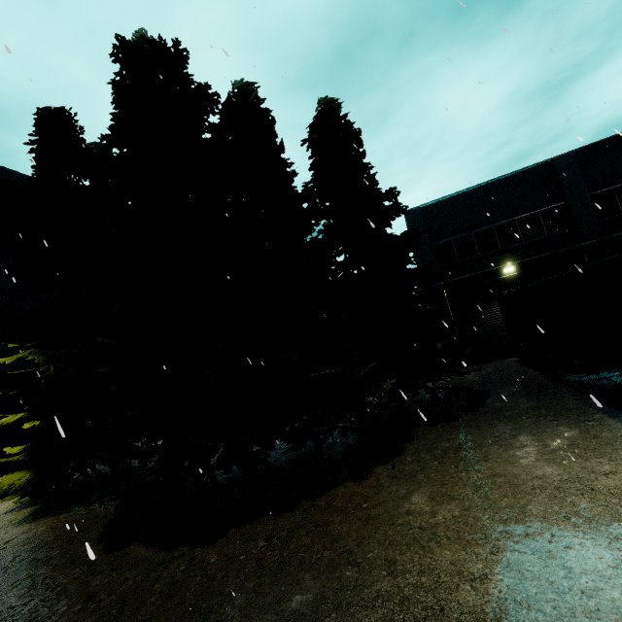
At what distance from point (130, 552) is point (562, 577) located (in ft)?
24.1

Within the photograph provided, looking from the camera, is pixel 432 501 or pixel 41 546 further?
pixel 41 546

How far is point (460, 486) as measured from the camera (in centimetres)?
585

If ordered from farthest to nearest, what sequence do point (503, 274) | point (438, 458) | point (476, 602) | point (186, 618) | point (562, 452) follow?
1. point (503, 274)
2. point (438, 458)
3. point (562, 452)
4. point (186, 618)
5. point (476, 602)

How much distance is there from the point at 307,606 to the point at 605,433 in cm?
682

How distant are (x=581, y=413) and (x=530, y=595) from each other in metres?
6.26

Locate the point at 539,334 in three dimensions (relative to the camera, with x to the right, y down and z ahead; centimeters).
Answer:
(856, 89, 1162)

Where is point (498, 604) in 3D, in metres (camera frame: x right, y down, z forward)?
(2.03, 3.19, 3.38)

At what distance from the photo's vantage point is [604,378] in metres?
10.1

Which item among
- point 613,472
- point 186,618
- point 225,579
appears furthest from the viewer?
point 613,472

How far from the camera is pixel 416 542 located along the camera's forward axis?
463 cm

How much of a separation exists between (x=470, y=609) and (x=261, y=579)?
9.41ft

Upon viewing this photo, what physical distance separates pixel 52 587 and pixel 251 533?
12.2 feet

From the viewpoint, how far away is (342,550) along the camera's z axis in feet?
15.9

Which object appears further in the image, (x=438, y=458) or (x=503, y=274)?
(x=503, y=274)

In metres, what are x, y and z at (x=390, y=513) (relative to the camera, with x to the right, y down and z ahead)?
(1.41, 3.60, 5.52)

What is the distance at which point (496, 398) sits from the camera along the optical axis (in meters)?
10.7

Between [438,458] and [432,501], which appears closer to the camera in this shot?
[432,501]

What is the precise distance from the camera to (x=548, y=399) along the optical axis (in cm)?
936

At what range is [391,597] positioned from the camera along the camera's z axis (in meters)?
3.80

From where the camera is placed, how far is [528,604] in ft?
10.8

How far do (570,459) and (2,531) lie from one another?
15.1 m

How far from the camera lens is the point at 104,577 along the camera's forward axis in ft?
18.6
